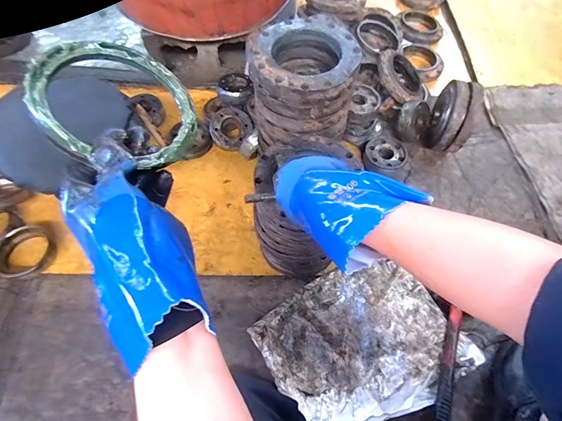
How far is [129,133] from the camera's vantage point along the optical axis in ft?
1.09

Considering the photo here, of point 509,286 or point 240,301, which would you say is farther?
point 240,301

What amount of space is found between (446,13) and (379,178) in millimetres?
1392

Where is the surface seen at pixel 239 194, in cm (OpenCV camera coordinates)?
(-11.9, -4.7, 92.8)

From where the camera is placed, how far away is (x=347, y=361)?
718mm

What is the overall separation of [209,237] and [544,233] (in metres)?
0.88

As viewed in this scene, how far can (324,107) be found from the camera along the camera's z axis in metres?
0.60

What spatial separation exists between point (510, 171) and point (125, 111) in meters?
1.05

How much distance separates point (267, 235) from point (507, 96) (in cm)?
99.5

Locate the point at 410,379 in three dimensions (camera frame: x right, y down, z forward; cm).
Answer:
(27.1, 35.4, 68.2)

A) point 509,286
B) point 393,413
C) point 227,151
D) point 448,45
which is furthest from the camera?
point 448,45

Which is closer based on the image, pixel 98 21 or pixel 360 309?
pixel 360 309

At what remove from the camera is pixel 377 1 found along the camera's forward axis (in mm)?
1422

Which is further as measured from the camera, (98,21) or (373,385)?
(98,21)

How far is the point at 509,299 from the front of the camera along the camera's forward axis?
9.42 inches

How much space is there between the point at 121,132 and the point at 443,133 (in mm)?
861

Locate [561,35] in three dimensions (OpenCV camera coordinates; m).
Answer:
(1.093, -0.681, 1.272)

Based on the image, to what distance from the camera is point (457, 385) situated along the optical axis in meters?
0.69

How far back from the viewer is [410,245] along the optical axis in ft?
0.94

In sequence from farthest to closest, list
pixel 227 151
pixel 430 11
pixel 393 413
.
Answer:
pixel 430 11
pixel 227 151
pixel 393 413

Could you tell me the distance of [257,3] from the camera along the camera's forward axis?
90.1 cm

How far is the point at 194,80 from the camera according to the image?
1.10 metres

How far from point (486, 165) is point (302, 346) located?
752 mm
